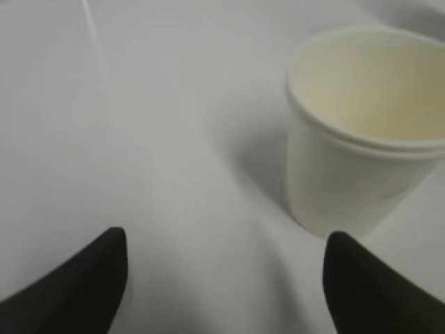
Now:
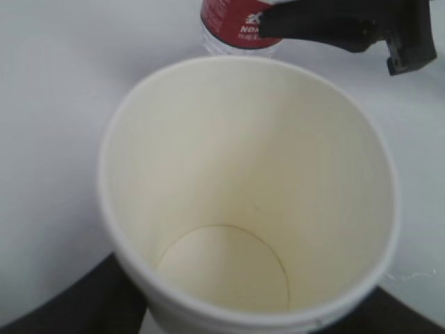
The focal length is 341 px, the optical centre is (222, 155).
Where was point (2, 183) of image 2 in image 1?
[182, 65]
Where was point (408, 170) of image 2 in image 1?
out of view
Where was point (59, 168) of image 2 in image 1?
[215, 62]
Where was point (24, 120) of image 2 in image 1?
[197, 37]
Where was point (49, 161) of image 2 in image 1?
[209, 58]
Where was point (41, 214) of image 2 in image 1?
[202, 82]
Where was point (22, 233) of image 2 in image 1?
[191, 89]
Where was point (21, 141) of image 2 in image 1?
[194, 47]
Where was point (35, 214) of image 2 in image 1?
[199, 81]
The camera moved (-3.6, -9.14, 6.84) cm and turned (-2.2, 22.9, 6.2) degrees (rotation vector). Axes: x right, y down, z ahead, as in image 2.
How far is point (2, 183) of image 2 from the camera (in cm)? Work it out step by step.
Match in image 1: (182, 65)
Lens distortion: small
Without the rotation = (182, 65) rotated by (2.2, -22.9, -6.2) degrees = (14, 50)
Shift in y = 50 - 183 = -133 px
Pixels from centre = 50 - 155 = -105 px
Depth = (focal length * move down - pixels from centre * move ahead) / shift = (341 * (-9.14) - (-105) * 6.84) / (-133) = (-3116.74 - (-718.2)) / (-133) = -2398.54 / (-133) = 18.0 cm
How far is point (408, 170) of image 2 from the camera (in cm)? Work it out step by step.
Match in image 1: out of view, so can't triangulate
Depth: about 25.9 cm
